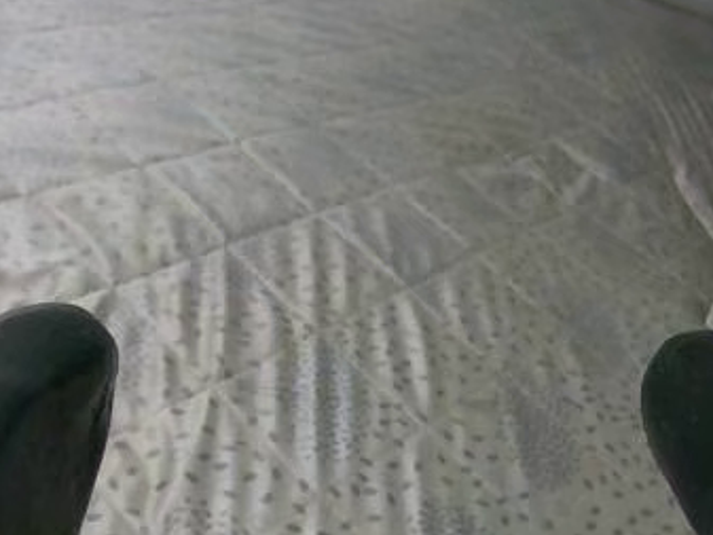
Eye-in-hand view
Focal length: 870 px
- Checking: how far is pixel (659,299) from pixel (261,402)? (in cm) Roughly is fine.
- 44 cm
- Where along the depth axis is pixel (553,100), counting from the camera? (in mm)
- 1043 mm
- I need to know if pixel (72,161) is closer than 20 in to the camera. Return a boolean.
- False
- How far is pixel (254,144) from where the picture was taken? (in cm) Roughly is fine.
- 75 cm
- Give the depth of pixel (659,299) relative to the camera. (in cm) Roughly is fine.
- 81 cm
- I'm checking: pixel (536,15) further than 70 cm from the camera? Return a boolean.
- True
